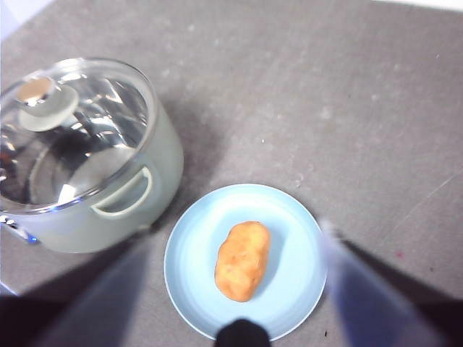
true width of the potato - 57 millimetres.
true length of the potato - 91 millimetres.
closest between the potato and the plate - The potato.
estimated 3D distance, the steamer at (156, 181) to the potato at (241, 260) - 141 millimetres.
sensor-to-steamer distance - 399 millimetres.
